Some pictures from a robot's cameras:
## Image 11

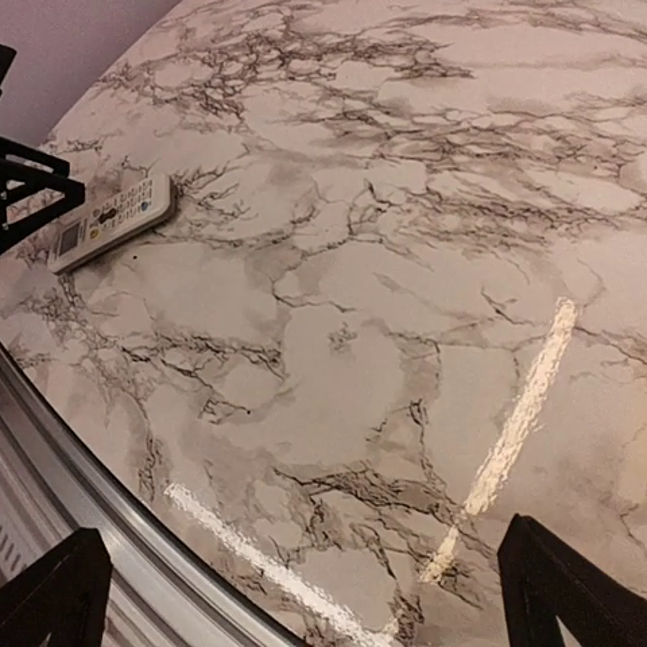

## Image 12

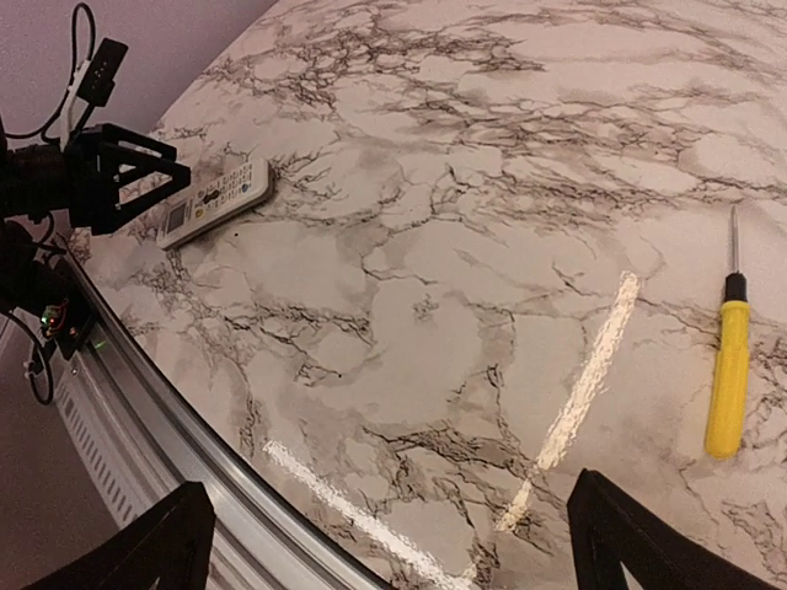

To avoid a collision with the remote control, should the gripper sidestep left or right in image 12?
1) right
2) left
1

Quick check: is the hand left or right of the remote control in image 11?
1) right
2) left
1

